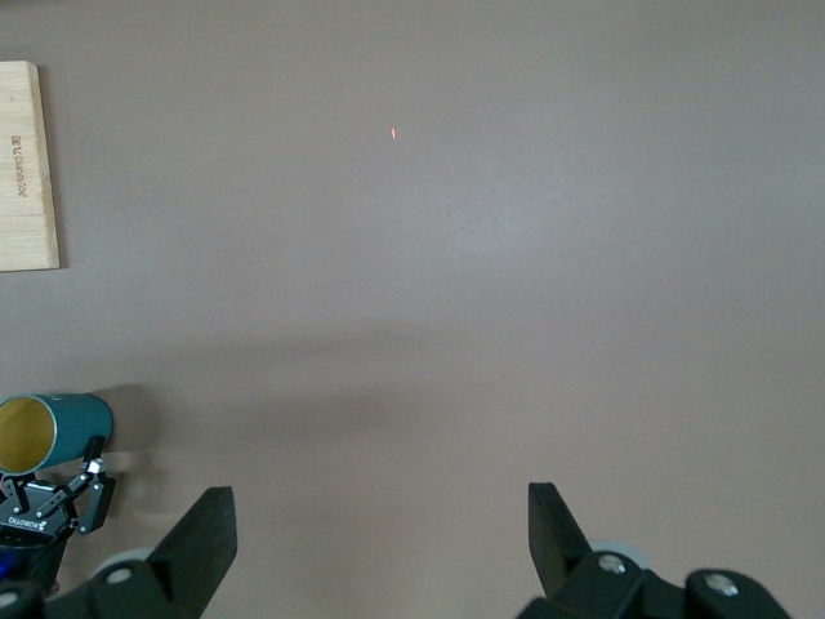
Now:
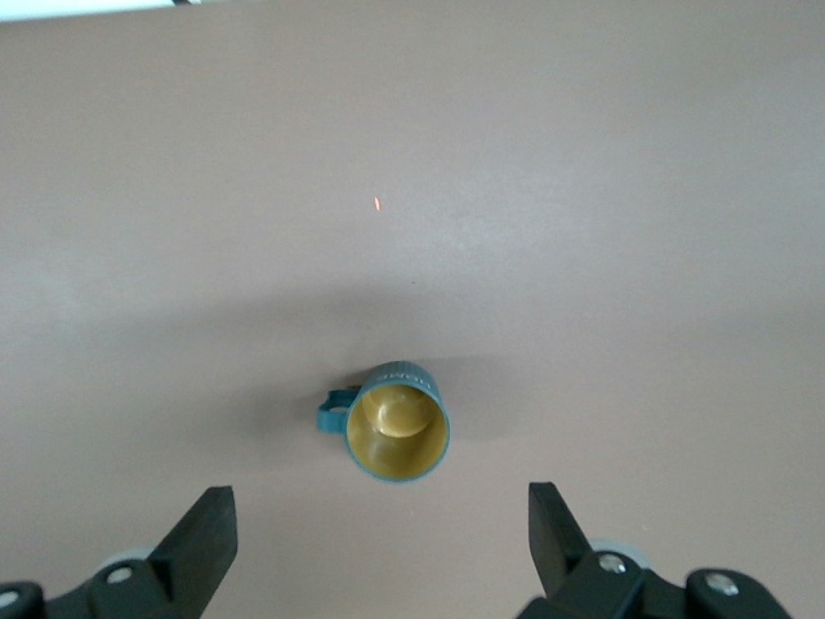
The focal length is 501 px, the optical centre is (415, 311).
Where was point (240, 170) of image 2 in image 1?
[289, 100]
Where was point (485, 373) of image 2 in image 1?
[475, 271]
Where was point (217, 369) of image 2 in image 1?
[262, 257]
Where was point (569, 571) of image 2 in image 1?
on the gripper
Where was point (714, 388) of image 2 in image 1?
[662, 294]
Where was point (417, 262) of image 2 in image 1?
[425, 178]
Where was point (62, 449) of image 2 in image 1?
[137, 316]
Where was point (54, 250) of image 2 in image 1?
[141, 157]
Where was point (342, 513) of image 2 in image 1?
[355, 381]
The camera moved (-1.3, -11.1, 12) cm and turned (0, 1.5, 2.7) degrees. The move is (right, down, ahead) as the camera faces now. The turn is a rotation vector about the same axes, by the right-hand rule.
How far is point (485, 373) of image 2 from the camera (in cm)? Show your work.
Same point in image 1: (475, 271)
Lens distortion: small
With the camera's turn undone = (475, 271) rotated by (0, -1.5, -2.7) degrees = (460, 269)
Shift in y = 269 - 373 = -104 px
Pixels from centre = 269 - 311 = -42 px
Depth = (focal length · move down - pixels from centre · move ahead) / shift = (501 · (-11.1) - (-42) · 12) / (-104) = (-5561.1 - (-504)) / (-104) = -5057.1 / (-104) = 48.6 cm
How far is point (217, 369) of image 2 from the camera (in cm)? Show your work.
Same point in image 1: (262, 257)
Lens distortion: small
With the camera's turn undone = (262, 257) rotated by (0, -1.5, -2.7) degrees = (245, 264)
Shift in y = 264 - 369 = -105 px
Pixels from centre = 264 - 311 = -47 px
Depth = (focal length · move down - pixels from centre · move ahead) / shift = (501 · (-11.1) - (-47) · 12) / (-105) = (-5561.1 - (-564)) / (-105) = -4997.1 / (-105) = 47.6 cm
